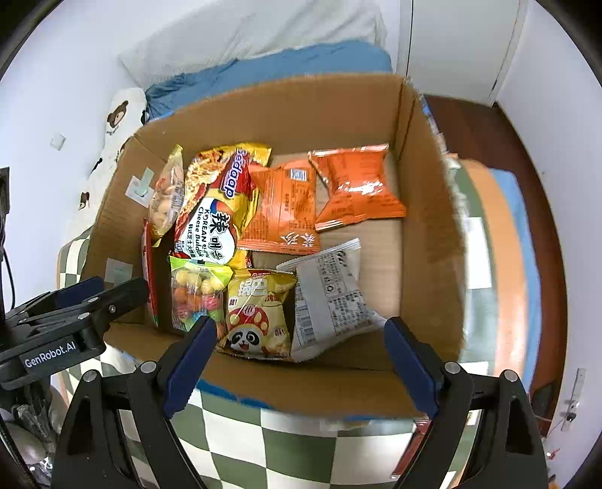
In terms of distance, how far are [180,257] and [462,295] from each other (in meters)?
0.26

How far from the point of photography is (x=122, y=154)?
21.3 centimetres

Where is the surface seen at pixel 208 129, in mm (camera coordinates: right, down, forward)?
(-106, -146, 226)

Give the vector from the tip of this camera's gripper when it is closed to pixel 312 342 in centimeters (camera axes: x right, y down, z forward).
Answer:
(0.8, 3.2, 4.5)

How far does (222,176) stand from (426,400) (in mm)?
257

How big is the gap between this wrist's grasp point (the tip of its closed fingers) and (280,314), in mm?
66

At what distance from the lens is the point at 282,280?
7.76 inches

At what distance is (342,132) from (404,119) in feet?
0.23

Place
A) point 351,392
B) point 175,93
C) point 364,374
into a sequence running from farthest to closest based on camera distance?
point 175,93 → point 364,374 → point 351,392

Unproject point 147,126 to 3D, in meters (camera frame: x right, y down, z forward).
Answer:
(-0.191, -0.162, 0.211)

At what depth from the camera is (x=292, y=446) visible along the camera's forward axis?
7.17 inches

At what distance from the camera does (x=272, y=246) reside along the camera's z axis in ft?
0.72

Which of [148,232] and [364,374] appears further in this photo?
[148,232]

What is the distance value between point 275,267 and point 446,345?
174mm

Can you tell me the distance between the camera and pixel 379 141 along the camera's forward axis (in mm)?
222

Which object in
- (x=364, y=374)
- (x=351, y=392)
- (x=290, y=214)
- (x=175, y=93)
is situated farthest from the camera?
(x=175, y=93)

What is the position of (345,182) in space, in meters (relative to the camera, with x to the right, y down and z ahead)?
(0.040, -0.063, 0.191)

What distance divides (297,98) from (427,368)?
0.746ft

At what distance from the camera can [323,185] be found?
0.24 m

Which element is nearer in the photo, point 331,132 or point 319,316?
point 319,316

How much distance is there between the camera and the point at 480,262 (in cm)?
17.8

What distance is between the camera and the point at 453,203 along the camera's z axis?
0.11 m

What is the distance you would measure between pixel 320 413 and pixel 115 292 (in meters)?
0.13

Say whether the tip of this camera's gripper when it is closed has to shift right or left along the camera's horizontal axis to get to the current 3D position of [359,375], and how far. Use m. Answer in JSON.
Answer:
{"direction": "right", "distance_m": 0.047}

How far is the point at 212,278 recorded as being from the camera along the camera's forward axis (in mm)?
216

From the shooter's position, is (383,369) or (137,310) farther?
(137,310)

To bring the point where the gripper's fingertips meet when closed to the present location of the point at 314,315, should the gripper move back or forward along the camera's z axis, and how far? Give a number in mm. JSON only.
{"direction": "forward", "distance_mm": 50}
